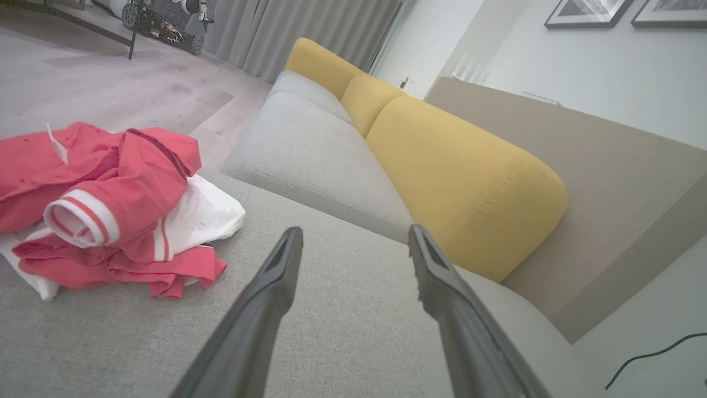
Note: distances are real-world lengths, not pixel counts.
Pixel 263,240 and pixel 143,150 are 17.1 centimetres apart.
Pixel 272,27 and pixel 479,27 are 249.3 centimetres apart.
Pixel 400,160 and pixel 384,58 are 246.4 centimetres apart.
